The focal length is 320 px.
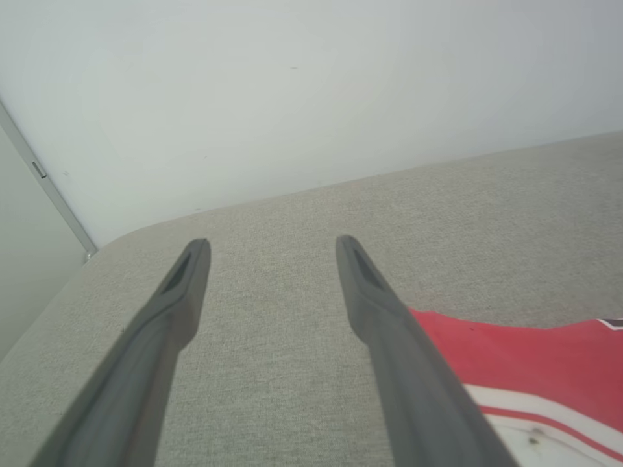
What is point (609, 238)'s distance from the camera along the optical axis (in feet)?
0.902

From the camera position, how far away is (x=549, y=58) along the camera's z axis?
0.556m

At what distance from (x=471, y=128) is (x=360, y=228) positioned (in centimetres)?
41.2

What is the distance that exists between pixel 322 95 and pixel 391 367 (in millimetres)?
584

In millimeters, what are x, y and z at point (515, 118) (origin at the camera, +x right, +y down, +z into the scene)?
(386, -219, 612)

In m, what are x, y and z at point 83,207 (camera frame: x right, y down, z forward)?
(-0.531, -0.061, 0.698)

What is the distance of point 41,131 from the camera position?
1.946 ft

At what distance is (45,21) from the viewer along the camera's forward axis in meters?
0.486

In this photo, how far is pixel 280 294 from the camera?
0.298 metres

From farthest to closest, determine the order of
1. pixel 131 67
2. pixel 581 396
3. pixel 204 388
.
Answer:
pixel 131 67
pixel 204 388
pixel 581 396

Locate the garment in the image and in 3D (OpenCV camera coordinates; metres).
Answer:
(575,362), at (0.146, 0.072, 0.182)

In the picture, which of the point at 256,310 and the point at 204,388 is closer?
the point at 204,388

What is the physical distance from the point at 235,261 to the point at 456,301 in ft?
0.733

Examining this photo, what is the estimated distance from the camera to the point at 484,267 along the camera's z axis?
10.89 inches

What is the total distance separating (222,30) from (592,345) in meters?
0.611

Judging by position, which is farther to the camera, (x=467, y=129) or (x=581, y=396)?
(x=467, y=129)

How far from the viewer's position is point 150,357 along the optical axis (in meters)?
0.069

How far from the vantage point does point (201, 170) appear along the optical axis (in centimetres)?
65.6
